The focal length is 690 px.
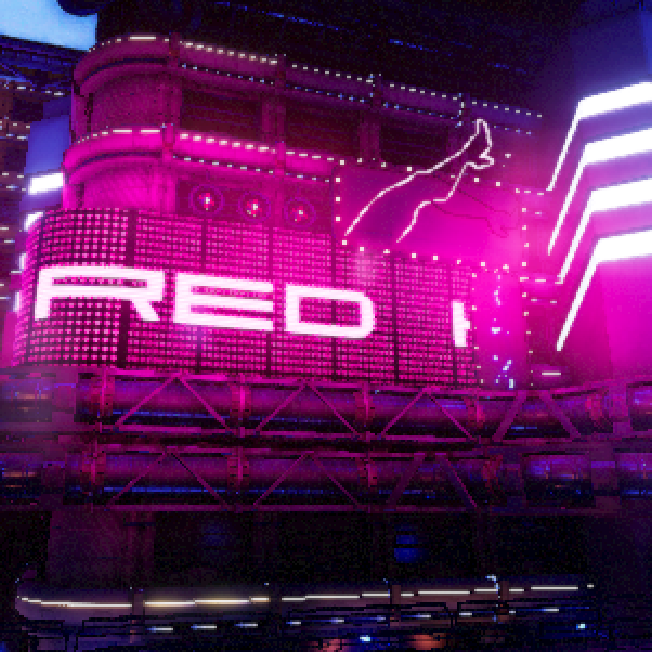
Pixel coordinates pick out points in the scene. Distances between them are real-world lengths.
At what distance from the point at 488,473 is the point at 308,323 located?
922cm

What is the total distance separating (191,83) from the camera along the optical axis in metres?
31.3

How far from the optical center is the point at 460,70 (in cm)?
4697

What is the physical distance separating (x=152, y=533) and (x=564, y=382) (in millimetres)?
20110

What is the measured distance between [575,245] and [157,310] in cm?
2110

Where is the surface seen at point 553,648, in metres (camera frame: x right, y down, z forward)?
(6.64, 9.44, 21.38)

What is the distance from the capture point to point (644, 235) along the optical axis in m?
32.7

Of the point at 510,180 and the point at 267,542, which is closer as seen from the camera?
the point at 267,542

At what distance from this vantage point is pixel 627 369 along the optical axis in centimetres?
3144

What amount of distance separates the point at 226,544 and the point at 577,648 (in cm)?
1300

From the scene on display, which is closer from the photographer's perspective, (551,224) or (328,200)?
(328,200)

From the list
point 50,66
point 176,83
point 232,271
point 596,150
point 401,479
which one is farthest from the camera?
point 50,66

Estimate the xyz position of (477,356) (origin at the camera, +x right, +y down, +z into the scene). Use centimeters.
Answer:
(668, 126, 3142)

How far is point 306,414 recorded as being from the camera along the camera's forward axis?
87.7 ft

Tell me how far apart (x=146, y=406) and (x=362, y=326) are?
32.7 feet

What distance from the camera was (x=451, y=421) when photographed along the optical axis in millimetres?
28583

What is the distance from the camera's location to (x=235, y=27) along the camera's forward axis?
1629 inches

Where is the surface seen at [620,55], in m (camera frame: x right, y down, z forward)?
(14.49, -13.48, 34.34)

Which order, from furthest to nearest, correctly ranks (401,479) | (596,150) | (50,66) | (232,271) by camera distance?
(50,66) > (596,150) > (232,271) > (401,479)

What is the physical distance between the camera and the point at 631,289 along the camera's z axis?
32.0 meters

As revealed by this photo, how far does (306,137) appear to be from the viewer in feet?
109

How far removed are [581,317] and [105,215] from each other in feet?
73.3
